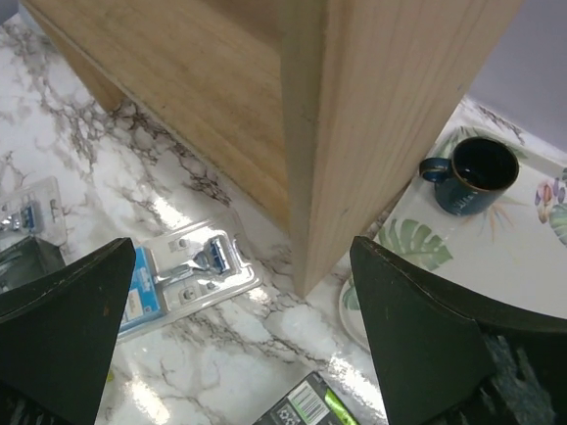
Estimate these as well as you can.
### Give me the side offset to the shelf board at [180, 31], measured from the fingertips. Report lengths in cm.
5.5 cm to the left

### Please say distance from gripper finger tip until the box at [310, 406]. Report lengths in cm.
26.0 cm

